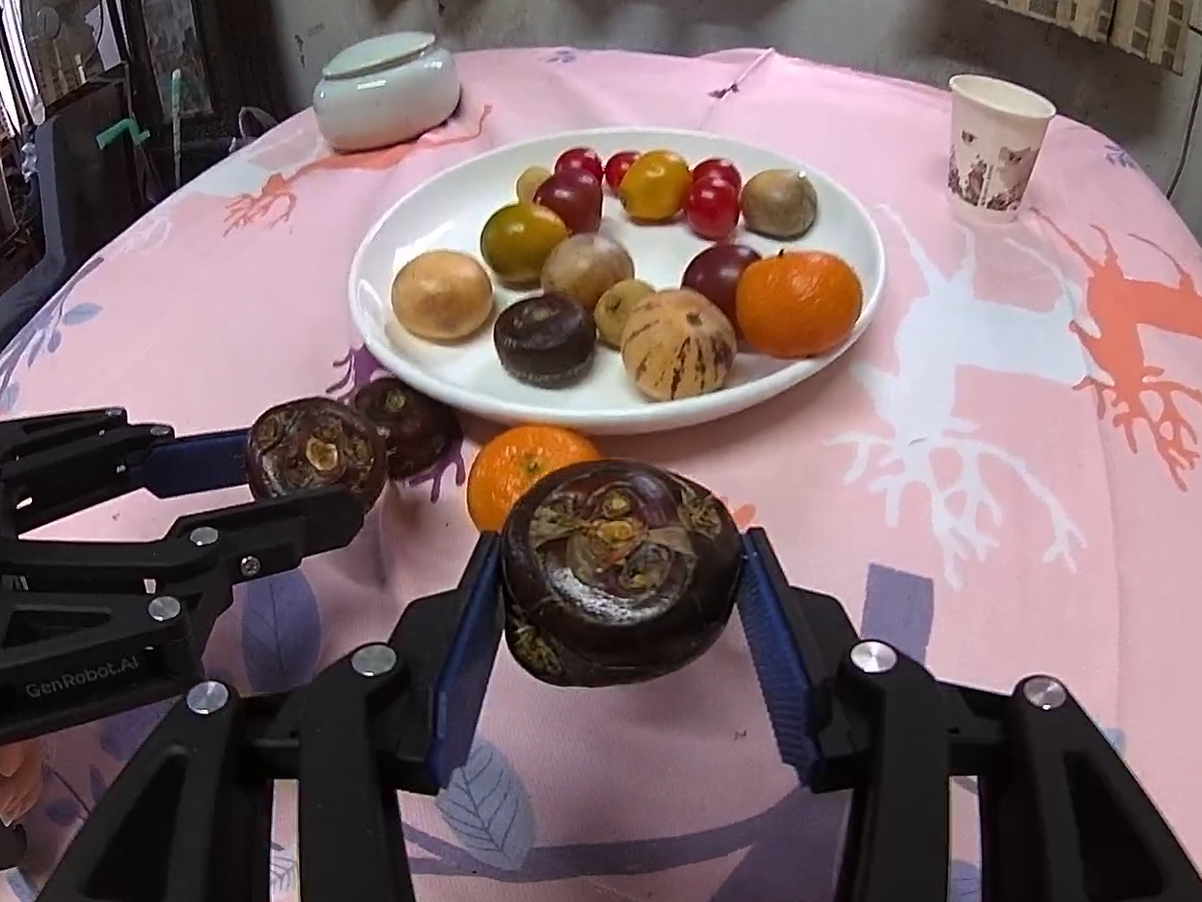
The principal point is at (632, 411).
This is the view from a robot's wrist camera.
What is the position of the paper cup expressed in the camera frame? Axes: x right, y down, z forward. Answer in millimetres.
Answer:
(219, -160, 275)
